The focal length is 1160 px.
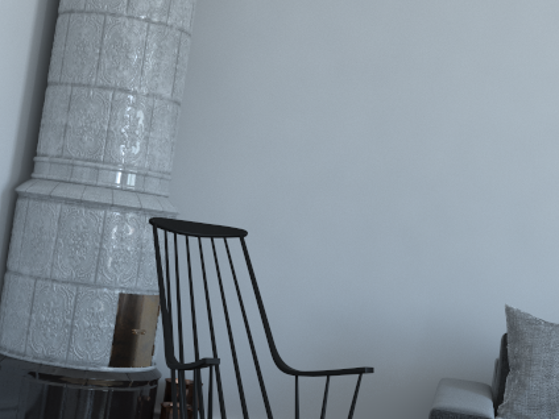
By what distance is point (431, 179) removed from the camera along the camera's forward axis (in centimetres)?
525

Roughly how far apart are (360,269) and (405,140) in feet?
2.04

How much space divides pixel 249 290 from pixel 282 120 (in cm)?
80

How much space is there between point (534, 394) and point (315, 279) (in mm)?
1243

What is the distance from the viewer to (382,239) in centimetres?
527

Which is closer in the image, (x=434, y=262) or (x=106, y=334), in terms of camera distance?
(x=106, y=334)

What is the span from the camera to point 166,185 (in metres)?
5.11

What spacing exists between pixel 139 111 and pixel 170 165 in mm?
330

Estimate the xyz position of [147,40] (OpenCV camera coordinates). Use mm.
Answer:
(-566, -724, 4919)

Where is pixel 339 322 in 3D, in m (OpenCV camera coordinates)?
(0.27, 0.51, 5.29)

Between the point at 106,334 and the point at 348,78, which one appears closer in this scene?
the point at 106,334

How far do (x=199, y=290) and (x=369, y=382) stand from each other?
88cm

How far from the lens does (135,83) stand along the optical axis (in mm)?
4902

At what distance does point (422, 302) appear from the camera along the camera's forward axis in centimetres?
523

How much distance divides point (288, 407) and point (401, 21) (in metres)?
1.83

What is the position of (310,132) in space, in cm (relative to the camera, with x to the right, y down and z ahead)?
(14, -36, 535)

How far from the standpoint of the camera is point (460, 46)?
207 inches

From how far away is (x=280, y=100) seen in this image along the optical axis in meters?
5.38

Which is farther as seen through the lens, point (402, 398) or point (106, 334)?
point (402, 398)

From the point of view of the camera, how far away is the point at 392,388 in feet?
17.2

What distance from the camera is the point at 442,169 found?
5243 mm
